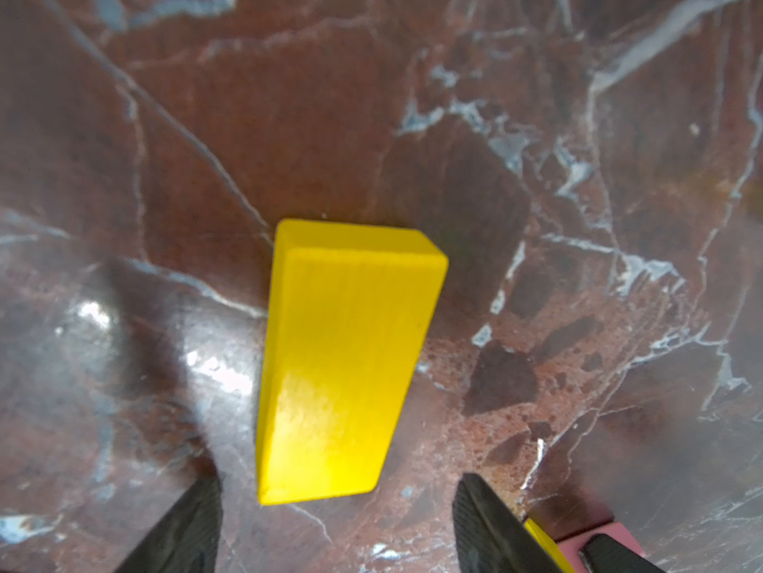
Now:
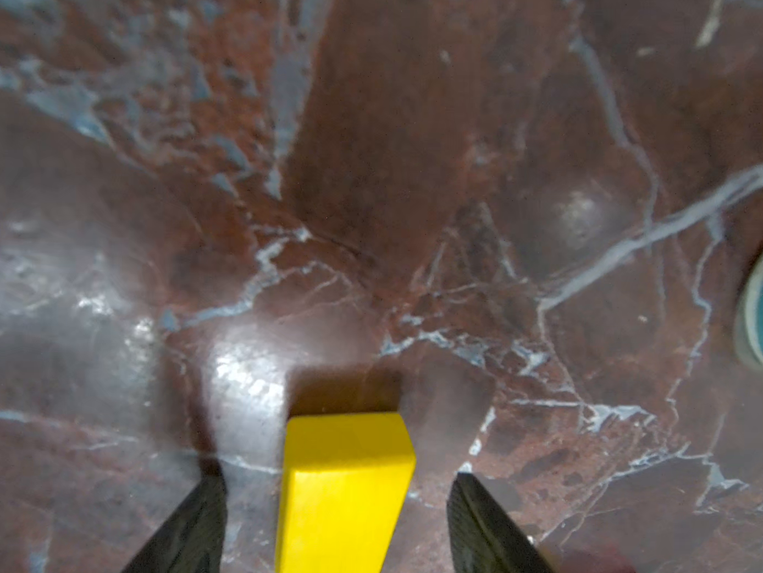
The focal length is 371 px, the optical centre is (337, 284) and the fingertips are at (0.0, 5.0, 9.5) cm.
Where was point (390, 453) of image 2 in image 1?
[416, 252]
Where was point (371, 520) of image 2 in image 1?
[386, 354]
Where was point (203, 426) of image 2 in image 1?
[163, 224]
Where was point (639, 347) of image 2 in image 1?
[684, 173]
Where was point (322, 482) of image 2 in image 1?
[327, 269]
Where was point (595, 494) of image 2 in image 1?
[612, 386]
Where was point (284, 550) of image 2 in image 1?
[272, 394]
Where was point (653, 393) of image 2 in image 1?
[688, 247]
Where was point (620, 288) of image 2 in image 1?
[680, 74]
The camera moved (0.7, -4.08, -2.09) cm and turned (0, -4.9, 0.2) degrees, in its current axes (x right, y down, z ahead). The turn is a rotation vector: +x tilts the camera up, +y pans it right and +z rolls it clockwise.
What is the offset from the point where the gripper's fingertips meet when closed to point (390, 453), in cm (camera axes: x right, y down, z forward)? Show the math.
Same point in image 1: (416, 252)
Lens distortion: small
Without the rotation = (416, 252) rotated by (0, 4.9, -0.2) degrees = (450, 251)
Disparity in y = 251 − 453 = -202 px
Pixels from centre = 251 − 284 = -33 px
Depth = (focal length × move down − pixels from centre × move ahead) ÷ disparity = (371 × (-4.08) − (-33) × (-2.09)) ÷ (-202) = (-1513.68 − 68.97) ÷ (-202) = -1582.65 ÷ (-202) = 7.8 cm
Right of the camera ≈ 1.1 cm
Down from the camera ≈ 3.3 cm
Offset = (right, down, depth) − fingertips = (1.1, 3.3, 7.8) − (0.0, 5.0, 9.5) = (1.1, -1.7, -1.7) cm
Between the fingers? no
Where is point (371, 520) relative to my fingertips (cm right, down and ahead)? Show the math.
Same point in image 1: (386, 354)
Lens distortion: small
Without the rotation = (386, 354) rotated by (0, 4.9, -0.2) degrees = (419, 355)
Disparity in y = 355 − 520 = -165 px
Pixels from centre = 355 − 284 = 71 px
Depth = (focal length × move down − pixels from centre × move ahead) ÷ disparity = (371 × (-4.08) − 71 × (-2.09)) ÷ (-165) = (-1513.68 − (-148.39)) ÷ (-165) = -1365.29 ÷ (-165) = 8.3 cm
Right of the camera ≈ 0.7 cm
Down from the camera ≈ 4.9 cm
Offset = (right, down, depth) − fingertips = (0.7, 4.9, 8.3) − (0.0, 5.0, 9.5) = (0.7, -0.1, -1.2) cm
Between the fingers? yes
